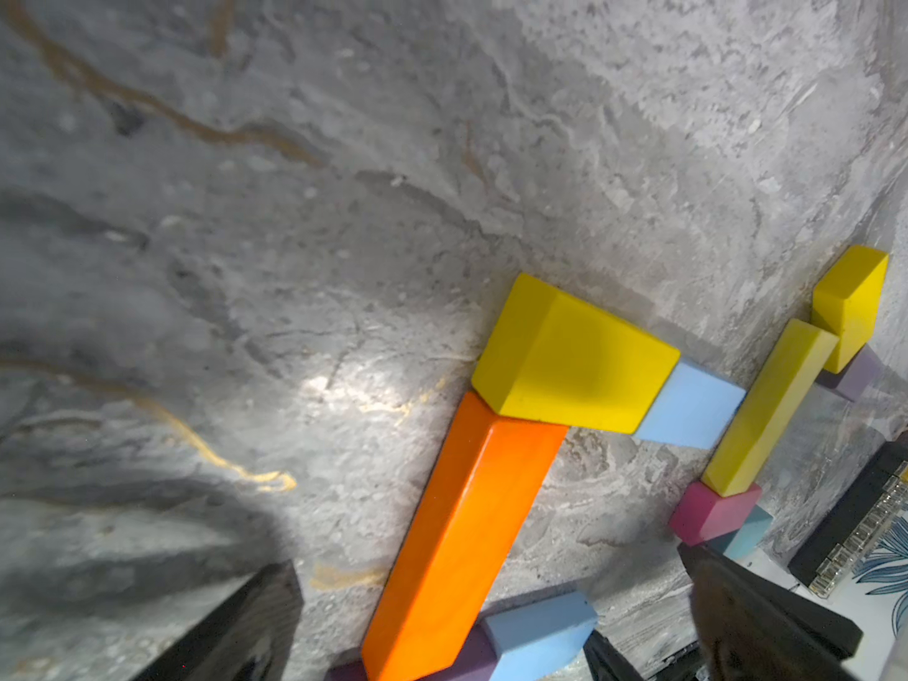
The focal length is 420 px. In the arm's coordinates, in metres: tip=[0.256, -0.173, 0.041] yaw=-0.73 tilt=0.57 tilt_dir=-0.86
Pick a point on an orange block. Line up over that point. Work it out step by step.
Orange block: pixel (497, 457)
Spot straight below the gripper: (455, 526)
Error right in the image ≈ 0.012 m
Error up in the image ≈ 0.018 m
Image right, in the arm's axes = (cos(yaw), sin(yaw)) = (cos(-0.73), sin(-0.73)) = (0.745, -0.667)
Image up, in the arm's axes = (-sin(yaw), cos(yaw)) = (0.667, 0.745)
Move = error right × image right + error up × image up = 0.012 × (0.745, -0.667) + 0.018 × (0.667, 0.745) = (0.021, 0.005) m
Goal = tip + move = (0.256, -0.173) + (0.021, 0.005) = (0.277, -0.168) m
Distance to move = √(0.021² + 0.005²) = 0.022 m
Lined up to begin with (within 0.02 m)? 0.022 ≥ 0.02, so no
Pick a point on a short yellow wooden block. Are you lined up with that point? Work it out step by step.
Short yellow wooden block: pixel (572, 366)
Spot straight below the gripper: (455, 526)
Error right in the image ≈ 0.033 m
Error up in the image ≈ 0.037 m
Image right, in the arm's axes = (cos(yaw), sin(yaw)) = (cos(-0.73), sin(-0.73)) = (0.745, -0.667)
Image up, in the arm's axes = (-sin(yaw), cos(yaw)) = (0.667, 0.745)
Move = error right × image right + error up × image up = 0.033 × (0.745, -0.667) + 0.037 × (0.667, 0.745) = (0.049, 0.006) m
Goal = tip + move = (0.256, -0.173) + (0.049, 0.006) = (0.305, -0.167) m
Distance to move = √(0.049² + 0.006²) = 0.049 m
Lined up (within 0.02 m)? 0.049 ≥ 0.02, so no
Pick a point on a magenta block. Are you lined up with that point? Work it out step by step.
Magenta block: pixel (708, 516)
Spot straight below the gripper: (455, 526)
Error right in the image ≈ 0.139 m
Error up in the image ≈ -0.083 m, after correcting for the viewing angle (in raw pixels, the point is above the landing spot)
Image right, in the arm's axes = (cos(yaw), sin(yaw)) = (cos(-0.73), sin(-0.73)) = (0.745, -0.667)
Image up, in the arm's axes = (-sin(yaw), cos(yaw)) = (0.667, 0.745)
Move = error right × image right + error up × image up = 0.139 × (0.745, -0.667) + (-0.083) × (0.667, 0.745) = (0.048, -0.155) m
Goal = tip + move = (0.256, -0.173) + (0.048, -0.155) = (0.304, -0.328) m
Distance to move = √(0.048² + (-0.155)²) = 0.162 m
Lined up (within 0.02 m)? 0.162 ≥ 0.02, so no
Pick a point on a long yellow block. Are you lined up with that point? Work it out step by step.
Long yellow block: pixel (799, 353)
Spot straight below the gripper: (455, 526)
Error right in the image ≈ 0.181 m
Error up in the image ≈ -0.007 m, after correcting for the viewing angle (in raw pixels, the point is above the landing spot)
Image right, in the arm's axes = (cos(yaw), sin(yaw)) = (cos(-0.73), sin(-0.73)) = (0.745, -0.667)
Image up, in the arm's axes = (-sin(yaw), cos(yaw)) = (0.667, 0.745)
Move = error right × image right + error up × image up = 0.181 × (0.745, -0.667) + (-0.007) × (0.667, 0.745) = (0.130, -0.126) m
Goal = tip + move = (0.256, -0.173) + (0.130, -0.126) = (0.386, -0.299) m
Distance to move = √(0.130² + (-0.126)²) = 0.181 m
Lined up (within 0.02 m)? 0.181 ≥ 0.02, so no
